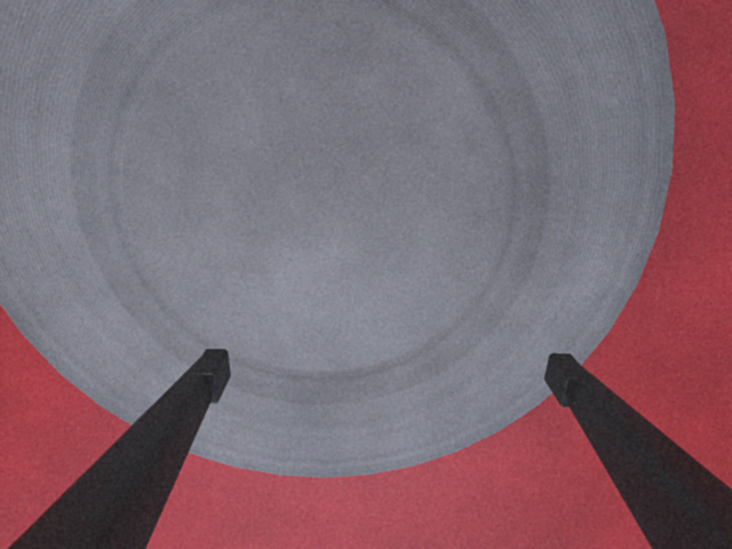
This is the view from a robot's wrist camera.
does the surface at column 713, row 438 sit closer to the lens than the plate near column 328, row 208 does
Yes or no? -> no
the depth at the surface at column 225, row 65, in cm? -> roughly 14.5 cm
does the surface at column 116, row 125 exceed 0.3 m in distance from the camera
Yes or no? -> no
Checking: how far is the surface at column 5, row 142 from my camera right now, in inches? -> roughly 5.7 in
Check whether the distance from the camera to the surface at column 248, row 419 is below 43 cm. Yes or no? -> yes
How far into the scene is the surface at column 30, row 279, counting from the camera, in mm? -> roughly 166 mm
